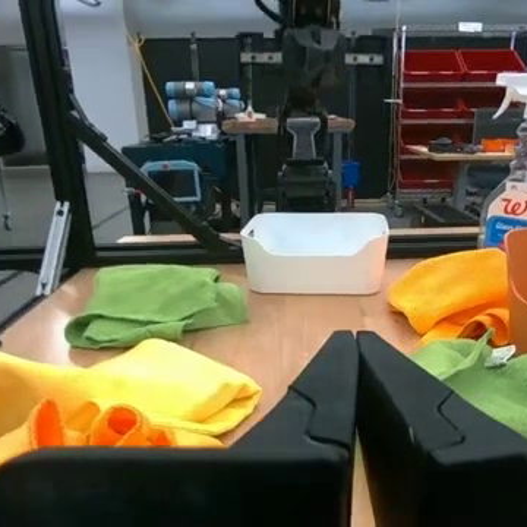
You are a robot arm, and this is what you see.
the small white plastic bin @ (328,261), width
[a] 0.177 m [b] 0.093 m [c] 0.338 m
a

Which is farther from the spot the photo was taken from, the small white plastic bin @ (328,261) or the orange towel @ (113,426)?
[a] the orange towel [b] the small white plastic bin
b

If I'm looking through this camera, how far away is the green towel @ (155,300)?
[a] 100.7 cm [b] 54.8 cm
b

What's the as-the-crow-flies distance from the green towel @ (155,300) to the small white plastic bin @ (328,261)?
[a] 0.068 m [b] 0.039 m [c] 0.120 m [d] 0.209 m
d

